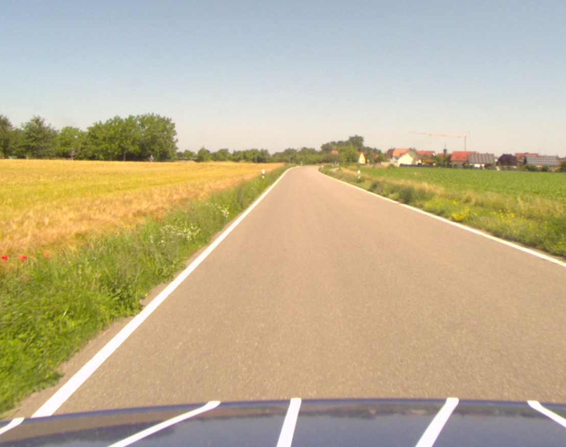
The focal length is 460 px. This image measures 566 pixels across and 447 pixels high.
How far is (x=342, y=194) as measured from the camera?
75.3 ft

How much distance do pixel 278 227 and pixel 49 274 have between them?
6.80 meters

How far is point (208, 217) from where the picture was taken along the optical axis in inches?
459

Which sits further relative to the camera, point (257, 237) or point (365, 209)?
point (365, 209)

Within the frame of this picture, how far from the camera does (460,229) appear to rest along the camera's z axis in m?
11.1

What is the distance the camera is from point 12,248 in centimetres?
761

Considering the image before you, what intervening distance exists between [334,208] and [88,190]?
1335cm

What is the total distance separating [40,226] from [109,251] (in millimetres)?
3673

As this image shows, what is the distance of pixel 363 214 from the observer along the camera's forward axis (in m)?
14.7

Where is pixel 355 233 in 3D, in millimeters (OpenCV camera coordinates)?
(1723, 201, 10876)

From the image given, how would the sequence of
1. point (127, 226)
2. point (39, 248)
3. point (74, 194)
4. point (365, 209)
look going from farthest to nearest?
1. point (74, 194)
2. point (365, 209)
3. point (127, 226)
4. point (39, 248)

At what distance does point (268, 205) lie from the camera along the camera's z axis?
59.4ft

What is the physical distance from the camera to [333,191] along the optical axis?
2568 cm

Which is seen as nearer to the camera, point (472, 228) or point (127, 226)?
point (127, 226)

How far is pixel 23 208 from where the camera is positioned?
49.7ft

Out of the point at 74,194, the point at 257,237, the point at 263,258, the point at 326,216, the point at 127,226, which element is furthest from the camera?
the point at 74,194

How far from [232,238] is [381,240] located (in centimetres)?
333

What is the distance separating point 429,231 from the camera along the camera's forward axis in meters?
11.0

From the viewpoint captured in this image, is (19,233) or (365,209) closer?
(19,233)

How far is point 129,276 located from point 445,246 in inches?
244

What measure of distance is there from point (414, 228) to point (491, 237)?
6.63ft

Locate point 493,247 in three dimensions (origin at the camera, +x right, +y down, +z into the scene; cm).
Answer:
(408, 44, 890)

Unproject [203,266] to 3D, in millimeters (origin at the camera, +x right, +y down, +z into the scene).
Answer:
(-1349, 704, 8276)
